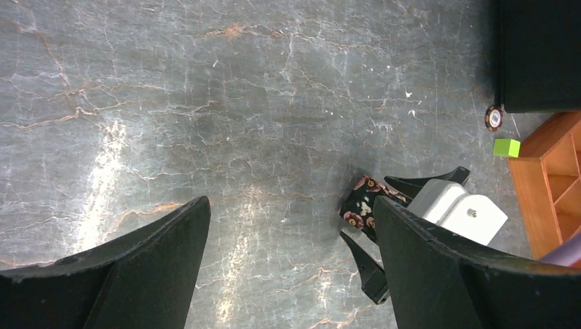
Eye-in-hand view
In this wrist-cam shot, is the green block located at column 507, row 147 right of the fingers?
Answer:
yes
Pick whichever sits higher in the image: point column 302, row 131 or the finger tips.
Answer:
point column 302, row 131
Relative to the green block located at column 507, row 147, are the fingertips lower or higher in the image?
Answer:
lower
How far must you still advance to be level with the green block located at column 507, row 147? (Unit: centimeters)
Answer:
~22 cm
